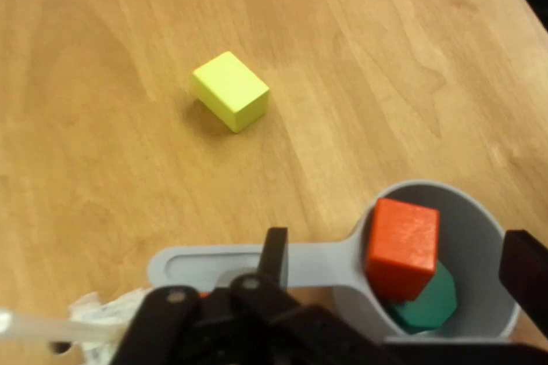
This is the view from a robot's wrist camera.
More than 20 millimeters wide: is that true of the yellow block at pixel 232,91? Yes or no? Yes
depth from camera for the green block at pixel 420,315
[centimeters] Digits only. 20.1
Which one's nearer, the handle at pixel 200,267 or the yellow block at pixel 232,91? handle
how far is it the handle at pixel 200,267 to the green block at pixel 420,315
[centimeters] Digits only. 10.4
